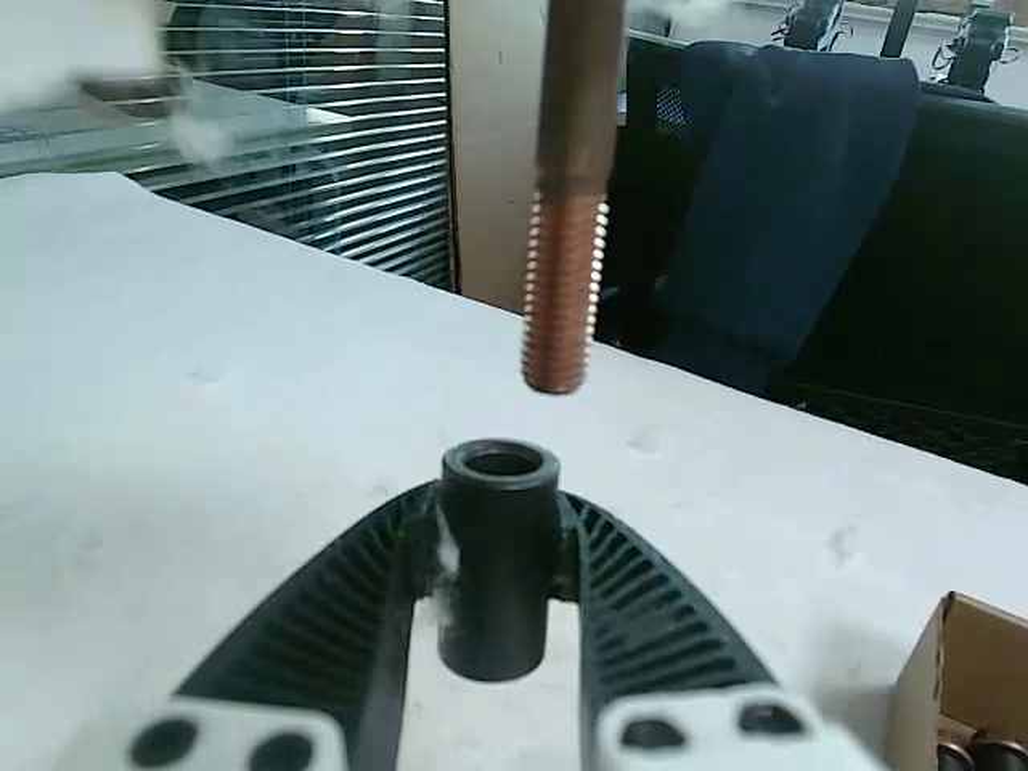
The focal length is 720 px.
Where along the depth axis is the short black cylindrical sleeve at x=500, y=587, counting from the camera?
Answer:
approx. 0.121 meters
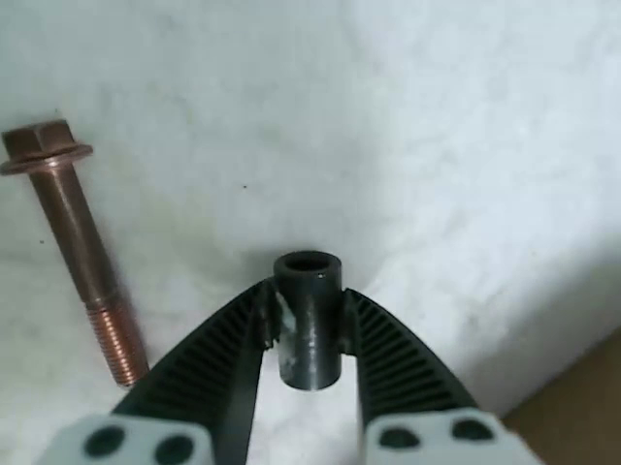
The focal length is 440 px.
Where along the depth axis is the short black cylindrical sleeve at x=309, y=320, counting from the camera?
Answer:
approx. 0.120 meters
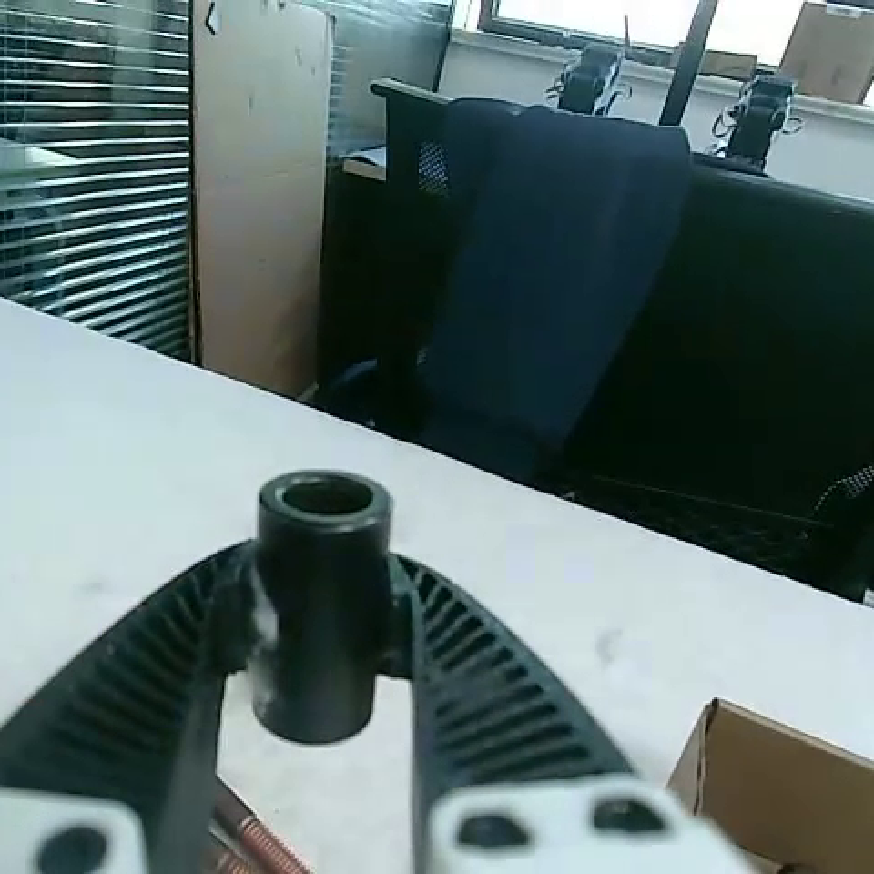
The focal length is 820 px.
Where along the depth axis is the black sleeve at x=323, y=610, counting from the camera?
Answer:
approx. 0.121 meters
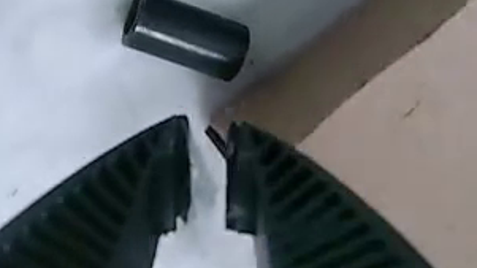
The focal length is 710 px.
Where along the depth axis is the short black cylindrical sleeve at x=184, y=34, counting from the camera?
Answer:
approx. 0.201 meters
